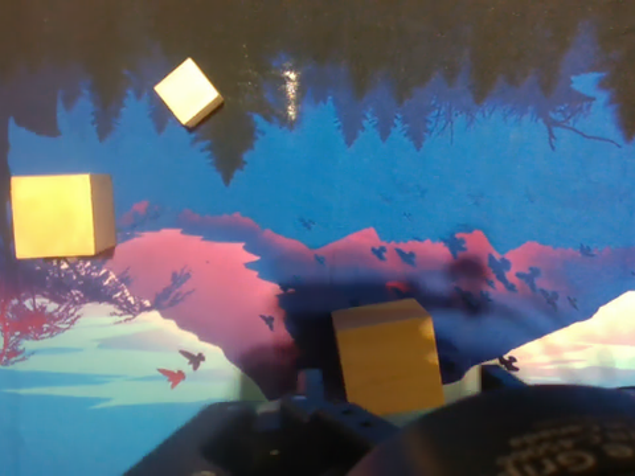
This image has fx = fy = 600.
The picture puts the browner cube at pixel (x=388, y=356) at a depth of 374 millimeters.
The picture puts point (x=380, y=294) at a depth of 428 millimeters.
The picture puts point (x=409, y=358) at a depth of 374 millimeters.
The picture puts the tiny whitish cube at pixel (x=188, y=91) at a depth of 380 millimeters.
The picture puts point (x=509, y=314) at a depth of 434 millimeters.
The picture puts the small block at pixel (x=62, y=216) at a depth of 364 millimeters.
